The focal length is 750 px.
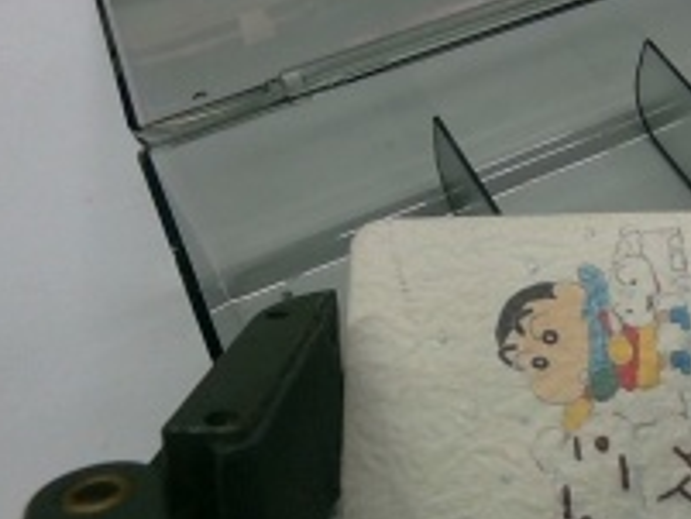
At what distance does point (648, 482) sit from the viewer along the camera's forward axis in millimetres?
84

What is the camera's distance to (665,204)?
0.183 meters

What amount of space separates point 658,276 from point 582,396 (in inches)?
0.75

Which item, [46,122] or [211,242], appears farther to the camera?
[46,122]

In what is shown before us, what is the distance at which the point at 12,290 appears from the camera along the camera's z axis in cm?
19.8

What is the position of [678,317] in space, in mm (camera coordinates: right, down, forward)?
(43, 7, 90)

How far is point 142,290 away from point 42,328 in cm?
2.4

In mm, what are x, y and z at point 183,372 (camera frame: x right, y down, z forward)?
(-36, 26, 179)

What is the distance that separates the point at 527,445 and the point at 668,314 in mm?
25

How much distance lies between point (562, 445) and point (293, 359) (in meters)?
0.034

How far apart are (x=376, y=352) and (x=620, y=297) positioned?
33mm

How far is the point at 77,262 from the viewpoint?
20.0 cm

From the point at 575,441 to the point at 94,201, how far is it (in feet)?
0.517

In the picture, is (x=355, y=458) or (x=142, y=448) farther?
(x=142, y=448)

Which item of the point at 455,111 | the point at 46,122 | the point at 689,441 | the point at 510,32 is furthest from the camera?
the point at 46,122

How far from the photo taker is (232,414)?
0.073 metres

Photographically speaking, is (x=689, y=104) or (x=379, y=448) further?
(x=689, y=104)

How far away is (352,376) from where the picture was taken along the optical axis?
97mm

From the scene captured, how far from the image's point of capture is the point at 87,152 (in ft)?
0.720

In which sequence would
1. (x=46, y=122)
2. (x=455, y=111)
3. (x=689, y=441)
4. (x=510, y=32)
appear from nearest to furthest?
1. (x=689, y=441)
2. (x=510, y=32)
3. (x=455, y=111)
4. (x=46, y=122)

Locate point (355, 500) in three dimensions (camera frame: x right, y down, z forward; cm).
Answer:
(0.1, 2.9, 9.1)

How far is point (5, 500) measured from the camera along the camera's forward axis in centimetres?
16.9

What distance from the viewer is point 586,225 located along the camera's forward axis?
97 mm
